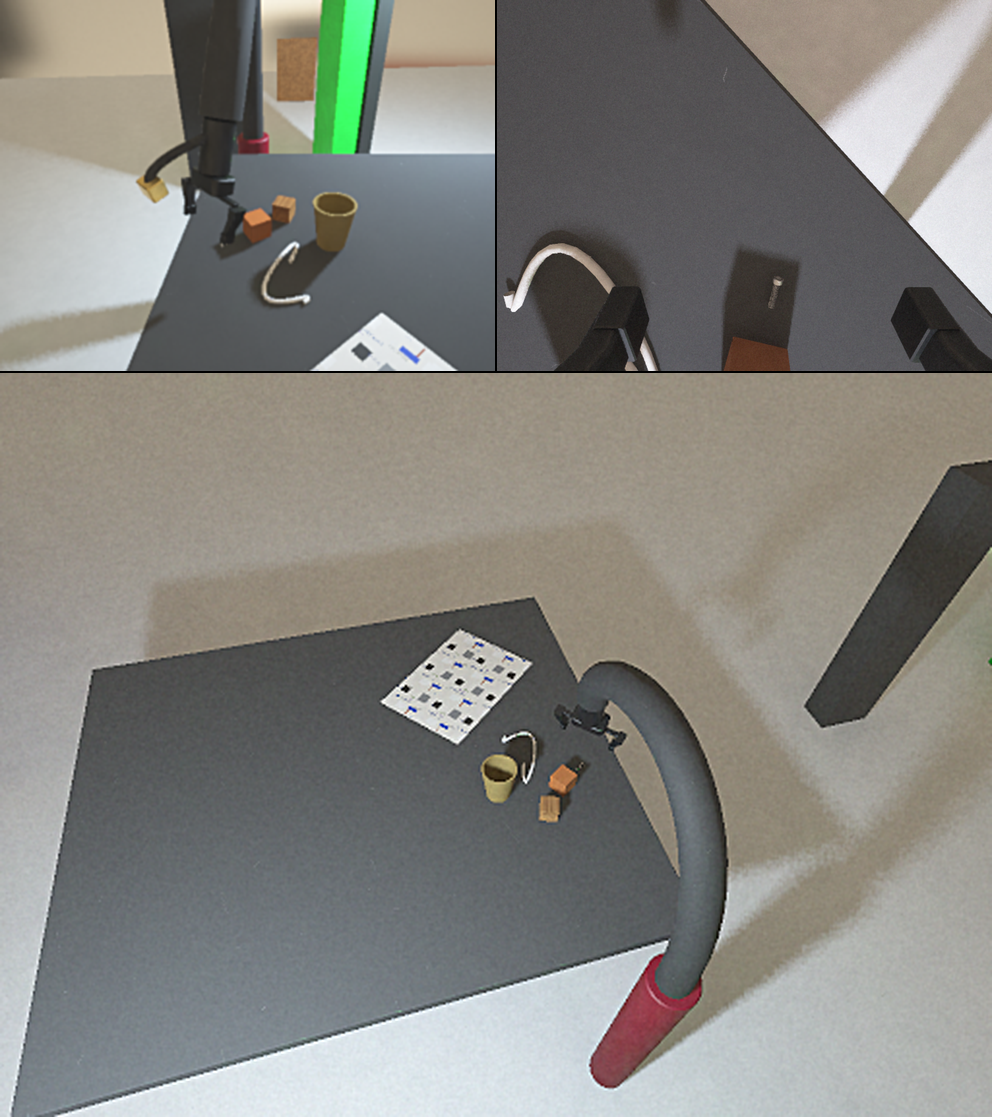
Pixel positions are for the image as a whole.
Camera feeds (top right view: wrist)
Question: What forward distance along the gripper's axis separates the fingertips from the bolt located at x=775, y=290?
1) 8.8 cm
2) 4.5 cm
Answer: 2) 4.5 cm

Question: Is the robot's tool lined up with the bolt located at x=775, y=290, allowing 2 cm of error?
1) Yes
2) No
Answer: 2) No

